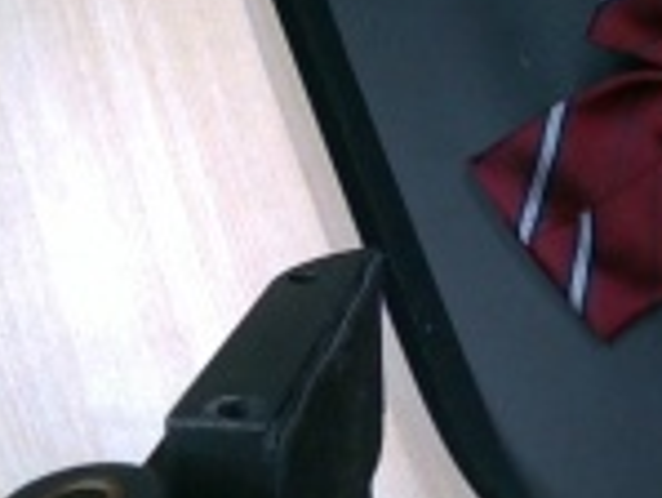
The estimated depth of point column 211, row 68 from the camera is 30.2 cm.
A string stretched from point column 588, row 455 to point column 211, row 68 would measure 15.8 cm.
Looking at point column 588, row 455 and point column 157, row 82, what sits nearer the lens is point column 588, row 455.
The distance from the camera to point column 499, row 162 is 26.4 cm.
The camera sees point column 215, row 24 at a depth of 30.5 cm.
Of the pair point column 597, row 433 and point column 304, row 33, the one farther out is point column 304, row 33.
